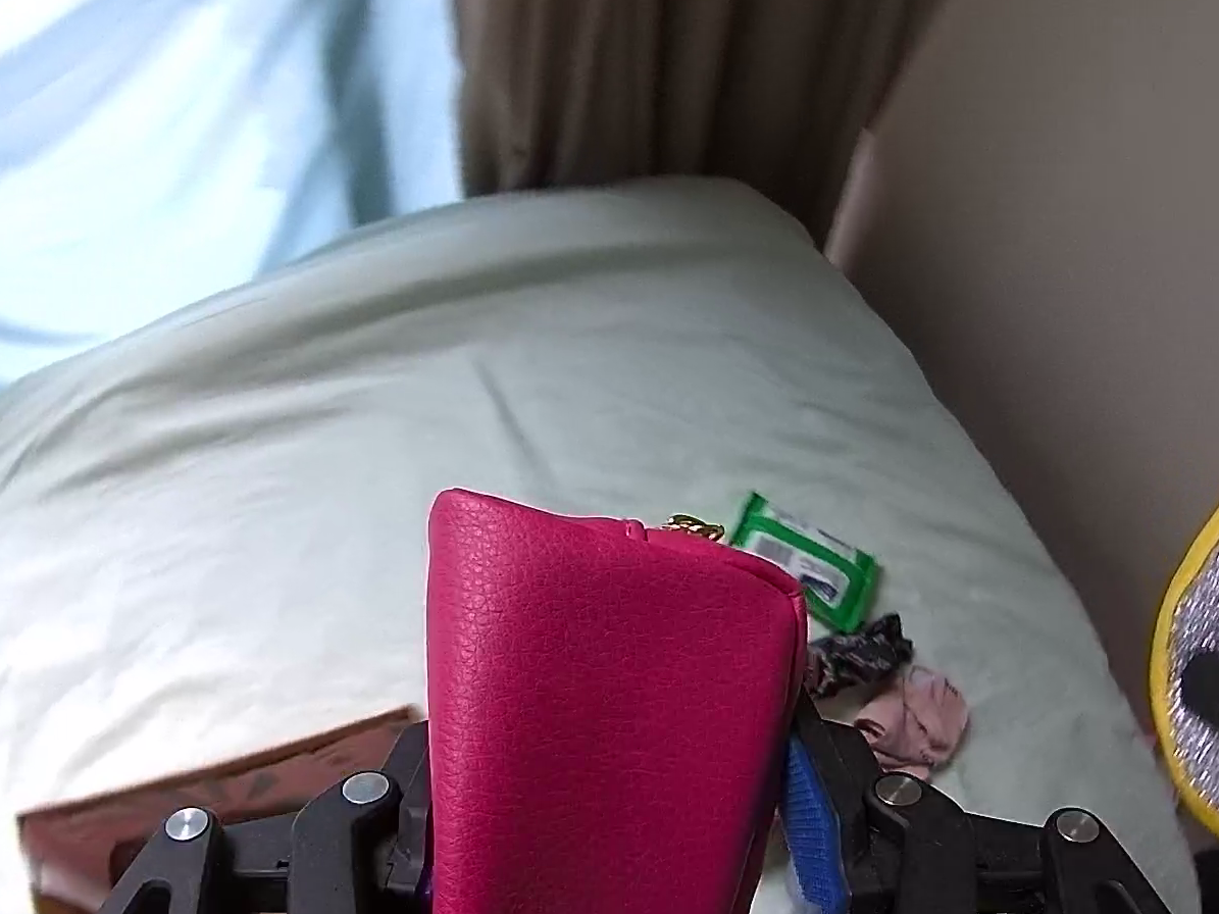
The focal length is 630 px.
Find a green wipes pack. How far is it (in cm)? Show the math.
Position in the image: (840, 574)
Edges: (734, 528), (868, 602)
Apparent size = sqrt((868 - 734)^2 + (602 - 528)^2) = 153 px
Real size: about 12.1 cm
Distance from the camera = focal length * real size / apparent size = 630 * 12.1 / 153 = 49.8 cm
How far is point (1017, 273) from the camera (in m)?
0.56
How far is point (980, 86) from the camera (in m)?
0.48
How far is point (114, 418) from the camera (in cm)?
48.2
